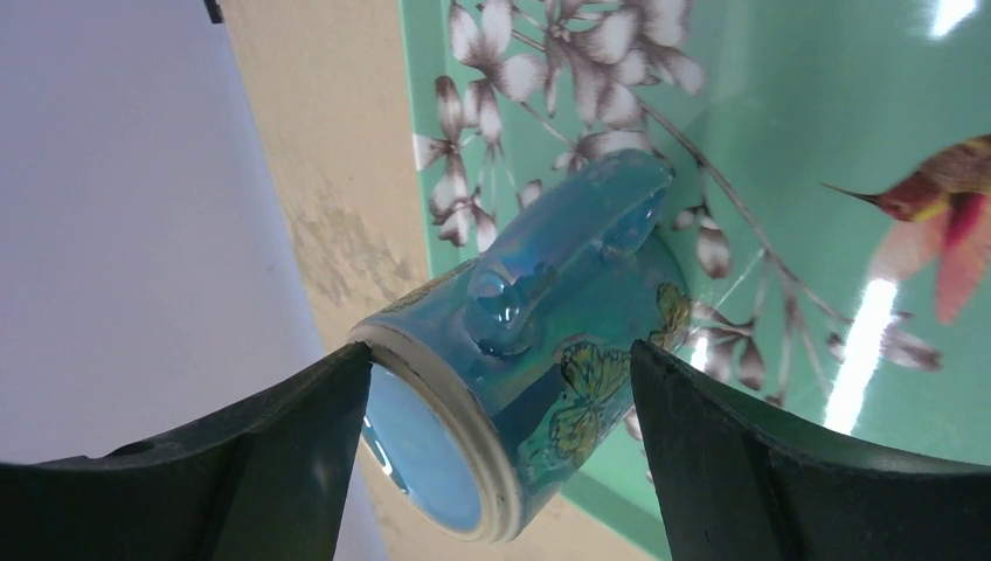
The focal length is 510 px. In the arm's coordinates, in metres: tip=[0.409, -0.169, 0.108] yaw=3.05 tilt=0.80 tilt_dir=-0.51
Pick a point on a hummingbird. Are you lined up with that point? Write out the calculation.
Hummingbird: pixel (937, 207)
Spot straight below the gripper: (498, 377)
Error right in the image: about 0.079 m
Error up in the image: about 0.047 m
Image right, in the arm's axes = (cos(yaw), sin(yaw)) = (cos(3.05), sin(3.05)) = (-0.996, 0.091)
Image up, in the arm's axes = (-sin(yaw), cos(yaw)) = (-0.091, -0.996)
Move = error right * image right + error up * image up = 0.079 * (-0.996, 0.091) + 0.047 * (-0.091, -0.996) = (-0.083, -0.040) m
Goal = tip + move = (0.409, -0.169) + (-0.083, -0.040) = (0.326, -0.209) m
Length of the move = sqrt((-0.083)^2 + (-0.040)^2) = 0.092 m
Lined up (within 0.02 m)? 0.092 >= 0.02, so no
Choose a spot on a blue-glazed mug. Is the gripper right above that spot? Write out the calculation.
Blue-glazed mug: pixel (500, 397)
Spot straight below the gripper: (498, 377)
Error right in the image: about 0.011 m
Error up in the image: about 0.007 m (as if seen from straight overhead; perspective puts the point's pixel below the landing spot)
Image right, in the arm's axes = (cos(yaw), sin(yaw)) = (cos(3.05), sin(3.05)) = (-0.996, 0.091)
Image up, in the arm's axes = (-sin(yaw), cos(yaw)) = (-0.091, -0.996)
Move = error right * image right + error up * image up = 0.011 * (-0.996, 0.091) + 0.007 * (-0.091, -0.996) = (-0.012, -0.006) m
Goal = tip + move = (0.409, -0.169) + (-0.012, -0.006) = (0.397, -0.175) m
Length of the move = sqrt((-0.012)^2 + (-0.006)^2) = 0.013 m
Lined up (within 0.02 m)? 0.013 < 0.02, so yes
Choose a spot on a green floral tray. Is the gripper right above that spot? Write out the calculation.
Green floral tray: pixel (792, 99)
Spot straight below the gripper: (498, 377)
Error right in the image: about 0.036 m
Error up in the image: about 0.071 m
Image right, in the arm's axes = (cos(yaw), sin(yaw)) = (cos(3.05), sin(3.05)) = (-0.996, 0.091)
Image up, in the arm's axes = (-sin(yaw), cos(yaw)) = (-0.091, -0.996)
Move = error right * image right + error up * image up = 0.036 * (-0.996, 0.091) + 0.071 * (-0.091, -0.996) = (-0.042, -0.067) m
Goal = tip + move = (0.409, -0.169) + (-0.042, -0.067) = (0.367, -0.236) m
Length of the move = sqrt((-0.042)^2 + (-0.067)^2) = 0.079 m
Lined up (within 0.02 m)? 0.079 >= 0.02, so no
